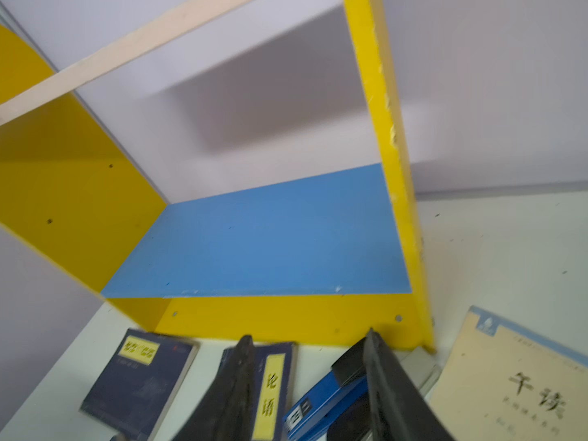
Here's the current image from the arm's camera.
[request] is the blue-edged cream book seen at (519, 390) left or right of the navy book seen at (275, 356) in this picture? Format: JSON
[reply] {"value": "right"}
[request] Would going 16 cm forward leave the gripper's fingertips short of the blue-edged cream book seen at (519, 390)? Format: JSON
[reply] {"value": false}
